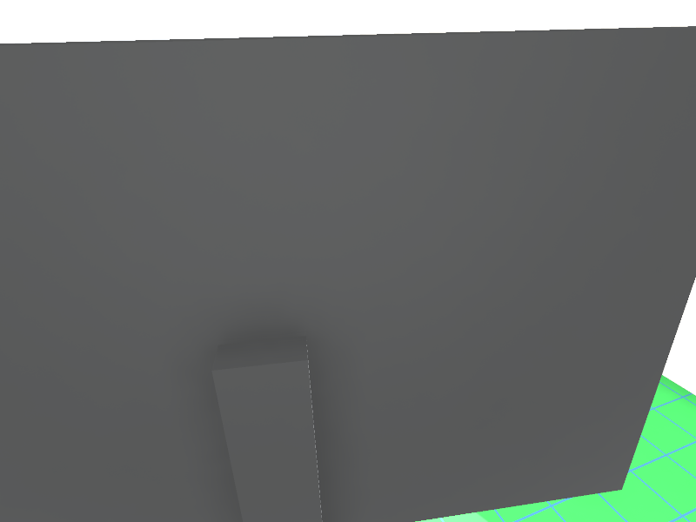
Pixel x=590, y=127 appears at a camera distance of 23.9 cm.
The z-distance from the camera to pixel x=224, y=372 is 24.2 cm.
In the real scene, pixel x=347, y=271 and pixel x=224, y=372 are separated by 9.3 cm, point to point.
Pixel x=347, y=271 sits 25.5 cm from the camera.
Of pixel x=356, y=484 and pixel x=22, y=310, the camera is closer to pixel x=22, y=310.
The range from the camera to pixel x=106, y=424 is 27.8 cm.
The segment joining pixel x=356, y=484 and pixel x=22, y=310 has a length of 26.1 cm.
